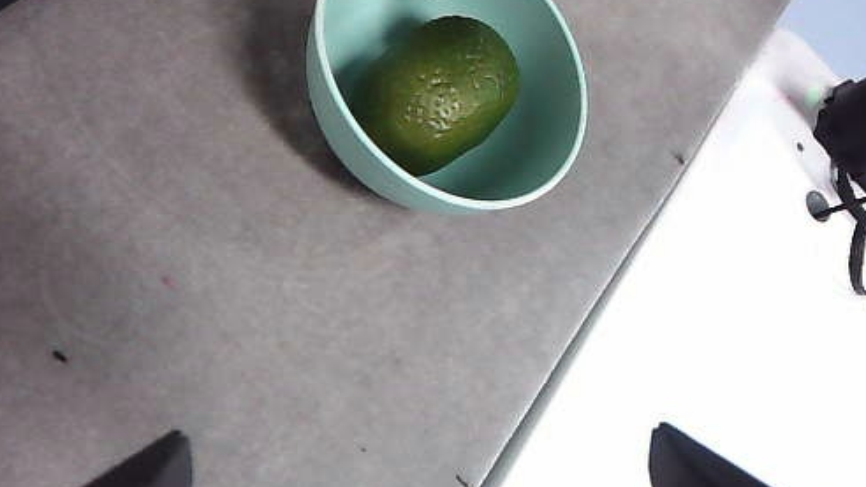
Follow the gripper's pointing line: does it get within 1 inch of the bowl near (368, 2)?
No.
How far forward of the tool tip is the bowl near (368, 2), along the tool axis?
The bowl near (368, 2) lies ahead of the gripper tips, along the gripper axis, by 9.7 inches.
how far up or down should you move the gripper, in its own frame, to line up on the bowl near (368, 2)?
The up/down offset of the bowl near (368, 2) from the tool axis, in the end effector's frame, is 2.1 inches up.
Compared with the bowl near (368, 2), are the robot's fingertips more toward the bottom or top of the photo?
The robot's fingertips are nearer the bottom of the photo than the bowl near (368, 2).
